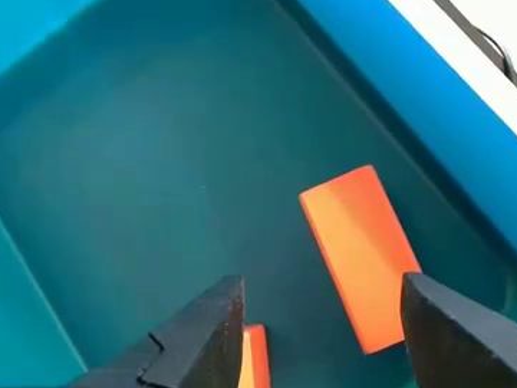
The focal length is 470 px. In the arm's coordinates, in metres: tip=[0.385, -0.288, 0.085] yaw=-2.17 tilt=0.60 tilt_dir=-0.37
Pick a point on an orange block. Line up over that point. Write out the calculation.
Orange block: pixel (362, 240)
Spot straight below the gripper: (339, 303)
Error right in the image ~ 0.010 m
Error up in the image ~ 0.020 m
Image right, in the arm's axes = (cos(yaw), sin(yaw)) = (cos(-2.17), sin(-2.17)) = (-0.564, -0.826)
Image up, in the arm's axes = (-sin(yaw), cos(yaw)) = (0.826, -0.564)
Move = error right * image right + error up * image up = 0.010 * (-0.564, -0.826) + 0.020 * (0.826, -0.564) = (0.011, -0.020) m
Goal = tip + move = (0.385, -0.288) + (0.011, -0.020) = (0.396, -0.308) m
Distance to move = sqrt(0.011**2 + (-0.020)**2) = 0.023 m
Lined up before the move (within 0.02 m)? 0.023 >= 0.02, so no
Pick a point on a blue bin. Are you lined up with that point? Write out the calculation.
Blue bin: pixel (91, 108)
Spot straight below the gripper: (339, 303)
Error right in the image ~ -0.115 m
Error up in the image ~ 0.092 m
Image right, in the arm's axes = (cos(yaw), sin(yaw)) = (cos(-2.17), sin(-2.17)) = (-0.564, -0.826)
Image up, in the arm's axes = (-sin(yaw), cos(yaw)) = (0.826, -0.564)
Move = error right * image right + error up * image up = -0.115 * (-0.564, -0.826) + 0.092 * (0.826, -0.564) = (0.141, 0.043) m
Goal = tip + move = (0.385, -0.288) + (0.141, 0.043) = (0.526, -0.245) m
Distance to move = sqrt(0.141**2 + 0.043**2) = 0.147 m
Lined up (within 0.02 m)? 0.147 >= 0.02, so no
